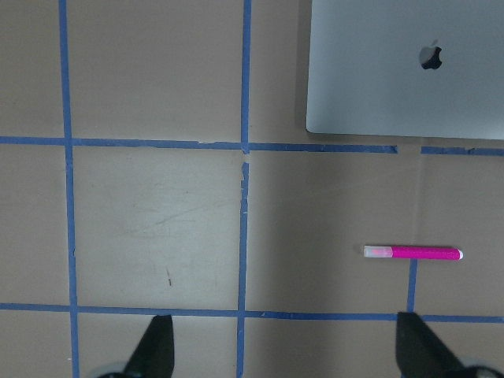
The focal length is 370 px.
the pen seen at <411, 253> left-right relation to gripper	Right.
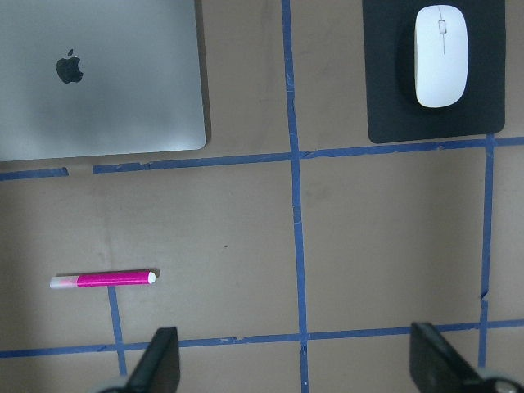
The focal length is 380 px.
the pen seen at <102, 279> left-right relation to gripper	Left.
